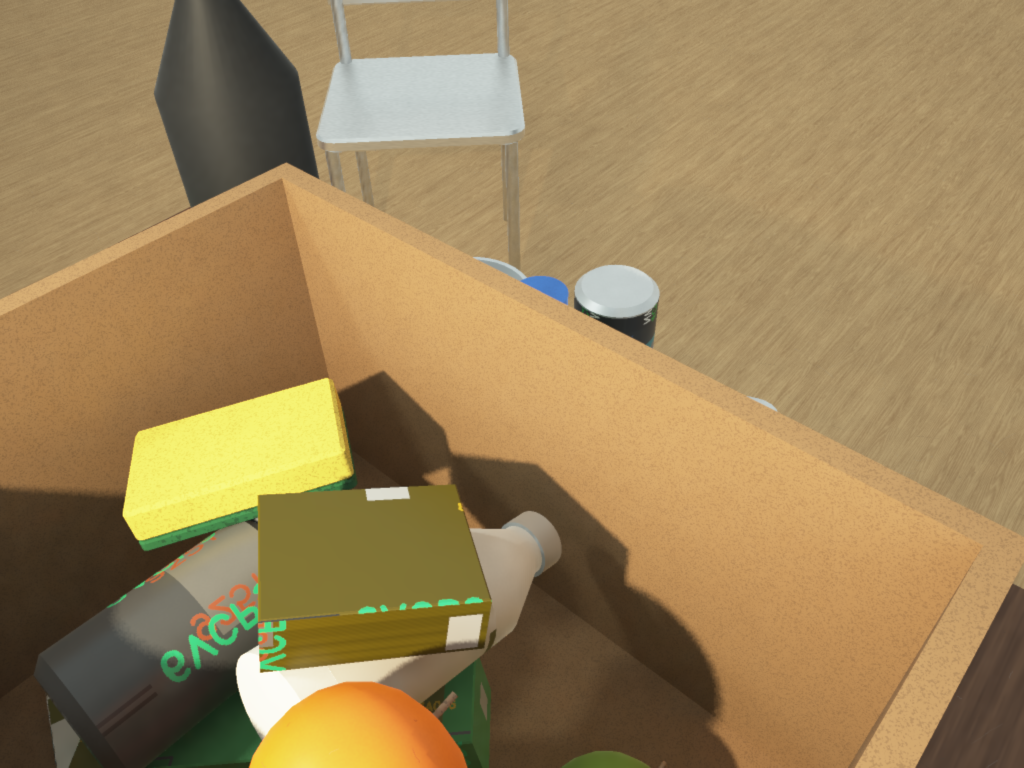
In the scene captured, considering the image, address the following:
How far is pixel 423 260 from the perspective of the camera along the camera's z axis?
1.349 feet

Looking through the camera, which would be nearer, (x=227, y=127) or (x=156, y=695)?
(x=156, y=695)

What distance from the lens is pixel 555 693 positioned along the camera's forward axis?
470 mm

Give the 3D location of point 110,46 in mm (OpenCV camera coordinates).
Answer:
(-1587, -1334, 3326)

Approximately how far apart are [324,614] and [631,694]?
23.7 cm

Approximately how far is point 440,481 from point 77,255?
2107 millimetres

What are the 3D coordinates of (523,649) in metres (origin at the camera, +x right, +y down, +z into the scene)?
(0.007, 0.155, 0.490)

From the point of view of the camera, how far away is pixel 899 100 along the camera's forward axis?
9.268 ft

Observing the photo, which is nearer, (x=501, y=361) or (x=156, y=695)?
(x=156, y=695)

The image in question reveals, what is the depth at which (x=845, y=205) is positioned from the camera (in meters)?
2.360

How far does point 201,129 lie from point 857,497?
1.357ft

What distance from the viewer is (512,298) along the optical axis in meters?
0.379

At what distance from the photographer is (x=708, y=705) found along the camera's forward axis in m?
0.457

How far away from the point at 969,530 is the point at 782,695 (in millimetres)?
160

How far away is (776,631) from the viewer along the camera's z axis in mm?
379

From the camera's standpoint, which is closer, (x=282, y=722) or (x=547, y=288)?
(x=282, y=722)

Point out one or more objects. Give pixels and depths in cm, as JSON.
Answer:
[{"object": "jar", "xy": [159, 652], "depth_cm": 35.3}, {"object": "box", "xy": [367, 577], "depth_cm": 31.3}]

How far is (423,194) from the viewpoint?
2456 millimetres
